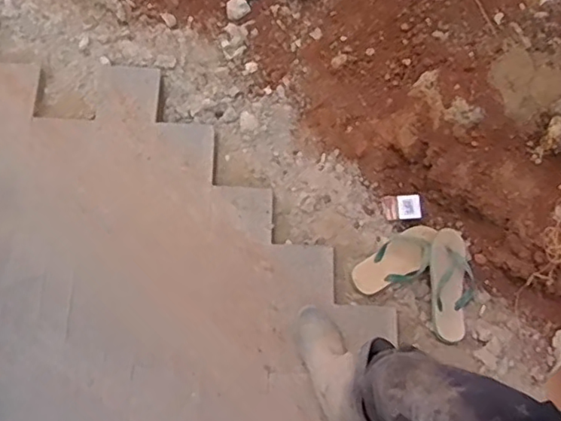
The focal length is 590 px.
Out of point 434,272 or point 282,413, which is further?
point 434,272

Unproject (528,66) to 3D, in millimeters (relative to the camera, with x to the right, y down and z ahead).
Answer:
(611, -354, 1434)

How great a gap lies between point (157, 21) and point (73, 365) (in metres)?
0.969

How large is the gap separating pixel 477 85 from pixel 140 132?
860mm

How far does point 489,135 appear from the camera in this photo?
141.6 cm

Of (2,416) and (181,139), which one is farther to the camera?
(181,139)

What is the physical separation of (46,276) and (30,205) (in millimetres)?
180

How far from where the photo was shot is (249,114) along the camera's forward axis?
1607 mm

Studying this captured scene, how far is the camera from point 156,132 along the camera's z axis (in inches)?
61.00

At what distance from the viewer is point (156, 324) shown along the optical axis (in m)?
1.357

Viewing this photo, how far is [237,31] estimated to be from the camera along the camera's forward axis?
1.699m

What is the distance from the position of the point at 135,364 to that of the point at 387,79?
0.953 metres

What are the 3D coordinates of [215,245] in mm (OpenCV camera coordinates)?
(-158, 84, 1439)

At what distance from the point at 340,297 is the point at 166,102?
70.5 centimetres

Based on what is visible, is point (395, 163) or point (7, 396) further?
point (395, 163)

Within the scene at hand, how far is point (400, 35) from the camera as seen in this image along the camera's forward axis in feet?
5.191

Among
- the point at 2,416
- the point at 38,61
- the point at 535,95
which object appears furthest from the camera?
the point at 38,61

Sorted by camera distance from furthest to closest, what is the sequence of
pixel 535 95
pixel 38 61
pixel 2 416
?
pixel 38 61 → pixel 535 95 → pixel 2 416

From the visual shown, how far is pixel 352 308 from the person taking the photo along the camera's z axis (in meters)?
1.432

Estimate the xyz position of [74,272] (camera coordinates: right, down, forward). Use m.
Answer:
(-0.489, 0.147, 1.408)

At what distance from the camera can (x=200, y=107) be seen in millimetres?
1606

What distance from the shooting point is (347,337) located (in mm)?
1372

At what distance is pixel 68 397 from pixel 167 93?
812 millimetres
